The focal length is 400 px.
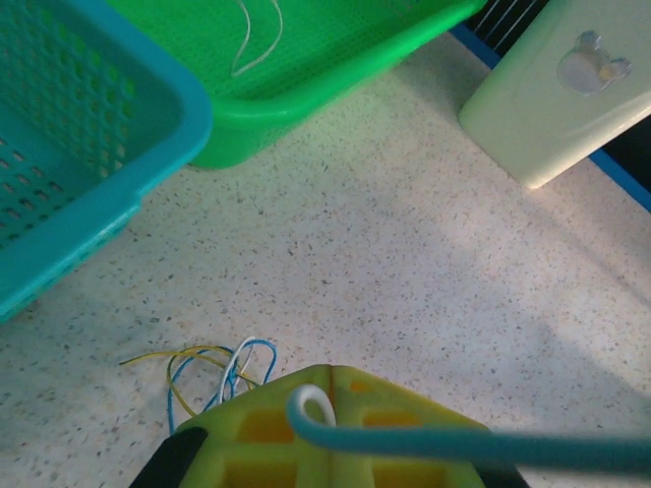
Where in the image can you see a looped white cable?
[305,400]

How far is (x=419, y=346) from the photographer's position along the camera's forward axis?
0.281m

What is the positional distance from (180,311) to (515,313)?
260 millimetres

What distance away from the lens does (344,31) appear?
0.410 metres

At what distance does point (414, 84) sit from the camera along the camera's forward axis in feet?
1.386

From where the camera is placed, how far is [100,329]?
0.709ft

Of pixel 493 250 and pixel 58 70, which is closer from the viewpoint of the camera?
pixel 58 70

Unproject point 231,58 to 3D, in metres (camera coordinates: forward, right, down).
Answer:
(0.340, -0.081, -0.160)

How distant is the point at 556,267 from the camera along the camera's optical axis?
37.0cm

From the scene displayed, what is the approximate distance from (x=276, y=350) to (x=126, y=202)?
137mm

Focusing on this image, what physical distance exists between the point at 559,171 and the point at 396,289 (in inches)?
8.96

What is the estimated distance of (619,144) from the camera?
0.506 m

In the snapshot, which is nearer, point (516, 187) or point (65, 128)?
point (65, 128)

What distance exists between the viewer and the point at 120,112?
7.70 inches

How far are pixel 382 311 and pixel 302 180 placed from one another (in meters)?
0.118

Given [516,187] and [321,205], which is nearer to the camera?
[321,205]

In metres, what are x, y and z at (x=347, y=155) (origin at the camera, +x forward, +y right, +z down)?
(0.341, 0.019, -0.076)

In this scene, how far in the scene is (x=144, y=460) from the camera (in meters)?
0.197
